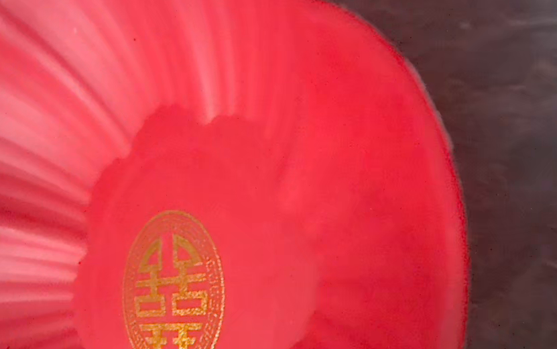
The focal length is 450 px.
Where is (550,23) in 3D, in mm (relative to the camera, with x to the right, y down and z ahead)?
(74, -38, 119)

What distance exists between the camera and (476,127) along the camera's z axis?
0.126m

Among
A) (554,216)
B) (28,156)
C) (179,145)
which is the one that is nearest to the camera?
(554,216)

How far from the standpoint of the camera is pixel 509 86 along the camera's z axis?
12.2 centimetres

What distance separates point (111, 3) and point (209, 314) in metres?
0.110

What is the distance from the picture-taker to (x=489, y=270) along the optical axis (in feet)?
0.386

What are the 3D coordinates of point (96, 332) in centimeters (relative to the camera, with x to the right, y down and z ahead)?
(-7.8, 6.5, 20.1)

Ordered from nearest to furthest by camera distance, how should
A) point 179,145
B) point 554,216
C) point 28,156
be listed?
point 554,216
point 179,145
point 28,156

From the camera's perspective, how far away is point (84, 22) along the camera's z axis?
18.5 centimetres

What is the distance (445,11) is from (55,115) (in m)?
0.158

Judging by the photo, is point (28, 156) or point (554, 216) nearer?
point (554, 216)

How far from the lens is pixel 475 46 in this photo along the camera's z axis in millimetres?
129

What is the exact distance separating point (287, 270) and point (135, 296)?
78mm

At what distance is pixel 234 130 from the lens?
0.533ft

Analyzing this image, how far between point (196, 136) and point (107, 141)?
48 mm

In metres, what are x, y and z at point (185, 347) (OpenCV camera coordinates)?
(-0.034, 0.061, 0.169)

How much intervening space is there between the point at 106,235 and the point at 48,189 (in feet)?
0.110

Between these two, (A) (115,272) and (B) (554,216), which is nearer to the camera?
(B) (554,216)

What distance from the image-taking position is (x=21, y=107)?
0.668 feet

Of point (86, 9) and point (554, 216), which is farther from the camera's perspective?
point (86, 9)

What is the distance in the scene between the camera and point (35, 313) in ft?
0.697

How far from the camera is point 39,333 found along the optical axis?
0.210 m

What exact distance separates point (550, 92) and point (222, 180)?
107 millimetres
